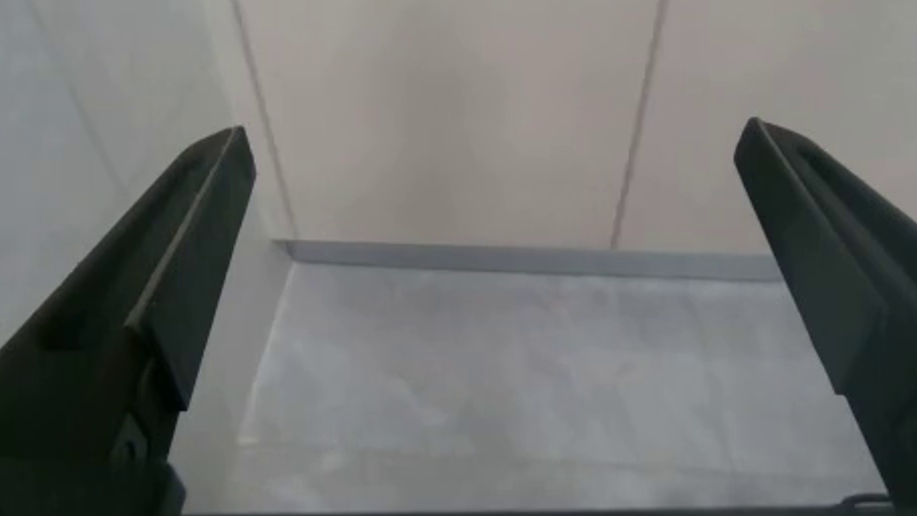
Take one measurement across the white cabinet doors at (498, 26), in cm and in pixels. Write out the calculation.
True size: about 39.9 cm
Edges: (248, 26), (653, 26)
Apparent size = 653 - 248 = 405 px
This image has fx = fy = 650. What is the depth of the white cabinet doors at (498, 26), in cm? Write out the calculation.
Depth = focal length * true size / apparent size = 650 * 39.9 / 405 = 64.0 cm
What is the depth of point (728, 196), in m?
0.758
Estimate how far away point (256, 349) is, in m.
0.823
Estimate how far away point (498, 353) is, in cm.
84.7
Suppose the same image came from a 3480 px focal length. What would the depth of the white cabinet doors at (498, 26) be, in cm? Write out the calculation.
Depth = focal length * true size / apparent size = 3480 * 39.9 / 405 = 342.8 cm
